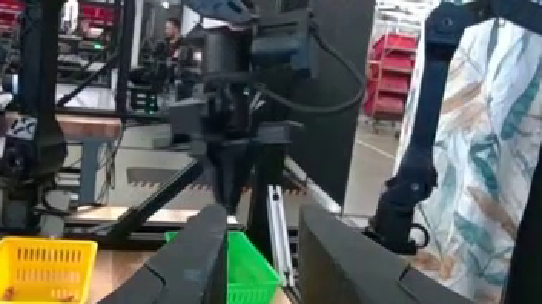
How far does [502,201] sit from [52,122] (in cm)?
169.5

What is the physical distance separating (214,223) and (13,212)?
68.3 centimetres

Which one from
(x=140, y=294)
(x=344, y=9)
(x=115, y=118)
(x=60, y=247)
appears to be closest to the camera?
(x=140, y=294)

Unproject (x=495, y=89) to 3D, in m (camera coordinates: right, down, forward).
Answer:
(0.833, -0.234, 1.947)

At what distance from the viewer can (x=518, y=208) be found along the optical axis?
1.877 meters

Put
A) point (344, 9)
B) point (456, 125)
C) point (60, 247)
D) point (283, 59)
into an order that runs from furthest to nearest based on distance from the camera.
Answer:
1. point (344, 9)
2. point (456, 125)
3. point (60, 247)
4. point (283, 59)

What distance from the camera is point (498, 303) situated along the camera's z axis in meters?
1.927

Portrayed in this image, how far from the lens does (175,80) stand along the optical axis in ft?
6.156

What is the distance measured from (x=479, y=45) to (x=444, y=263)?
0.918 m

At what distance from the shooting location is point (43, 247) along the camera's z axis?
22.92 inches

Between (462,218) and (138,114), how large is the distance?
135.5 centimetres

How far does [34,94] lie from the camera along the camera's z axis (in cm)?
64.9

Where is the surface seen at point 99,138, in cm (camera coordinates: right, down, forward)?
(-57.1, -4.3, 160.0)

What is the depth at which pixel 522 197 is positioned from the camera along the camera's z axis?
1.870 metres

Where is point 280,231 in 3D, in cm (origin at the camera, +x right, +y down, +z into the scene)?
(1.1, 11.6, 74.1)

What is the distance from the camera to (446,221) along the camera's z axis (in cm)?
220.1

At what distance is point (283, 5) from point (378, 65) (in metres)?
4.162

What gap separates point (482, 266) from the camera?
1993 millimetres

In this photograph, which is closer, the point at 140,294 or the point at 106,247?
the point at 140,294

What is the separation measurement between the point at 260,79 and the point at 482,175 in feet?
5.443

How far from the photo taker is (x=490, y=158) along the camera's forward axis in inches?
77.86

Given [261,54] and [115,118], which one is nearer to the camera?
[261,54]

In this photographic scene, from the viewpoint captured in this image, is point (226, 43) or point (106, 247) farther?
point (106, 247)
